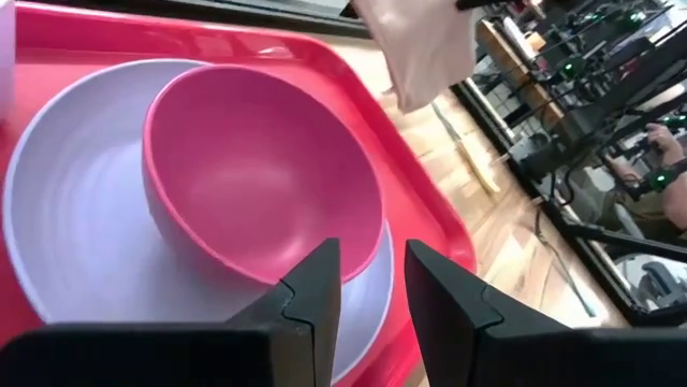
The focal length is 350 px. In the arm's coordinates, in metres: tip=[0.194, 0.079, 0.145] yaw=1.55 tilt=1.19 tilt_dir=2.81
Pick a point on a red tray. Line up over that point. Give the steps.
Red tray: pixel (75, 41)
Where the gripper would land: (211, 369)
Offset right in the image ≈ -0.158 m
Offset up in the image ≈ 0.192 m
Image right, in the arm's axes = (cos(yaw), sin(yaw)) = (cos(1.55), sin(1.55)) = (0.021, 1.000)
Image up, in the arm's axes = (-sin(yaw), cos(yaw)) = (-1.000, 0.021)
Move = offset right × image right + offset up × image up = -0.158 × (0.021, 1.000) + 0.192 × (-1.000, 0.021) = (-0.195, -0.154) m
New position = tip + move = (0.194, 0.079) + (-0.195, -0.154) = (-0.001, -0.075) m
Distance to move = √((-0.195)² + (-0.154)²) = 0.248 m
Lined up to begin with (within 0.02 m)? 0.248 ≥ 0.02, so no
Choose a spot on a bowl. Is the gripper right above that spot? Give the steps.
Bowl: pixel (261, 178)
Where the gripper would land: (211, 369)
Offset right in the image ≈ -0.007 m (measured in the arm's xy plane; from this camera angle, the point appears right of the landing spot)
Offset up in the image ≈ 0.122 m
Image right, in the arm's axes = (cos(yaw), sin(yaw)) = (cos(1.55), sin(1.55)) = (0.021, 1.000)
Image up, in the arm's axes = (-sin(yaw), cos(yaw)) = (-1.000, 0.021)
Move = offset right × image right + offset up × image up = -0.007 × (0.021, 1.000) + 0.122 × (-1.000, 0.021) = (-0.122, -0.004) m
New position = tip + move = (0.194, 0.079) + (-0.122, -0.004) = (0.072, 0.075) m
Distance to move = √((-0.122)² + (-0.004)²) = 0.122 m
Lined up (within 0.02 m)? 0.122 ≥ 0.02, so no
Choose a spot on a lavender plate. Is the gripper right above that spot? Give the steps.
Lavender plate: pixel (101, 273)
Where the gripper would land: (211, 369)
Offset right in the image ≈ -0.073 m
Offset up in the image ≈ 0.035 m
Image right, in the arm's axes = (cos(yaw), sin(yaw)) = (cos(1.55), sin(1.55)) = (0.021, 1.000)
Image up, in the arm's axes = (-sin(yaw), cos(yaw)) = (-1.000, 0.021)
Move = offset right × image right + offset up × image up = -0.073 × (0.021, 1.000) + 0.035 × (-1.000, 0.021) = (-0.037, -0.072) m
New position = tip + move = (0.194, 0.079) + (-0.037, -0.072) = (0.157, 0.007) m
Distance to move = √((-0.037)² + (-0.072)²) = 0.081 m
Lined up (within 0.02 m)? 0.081 ≥ 0.02, so no
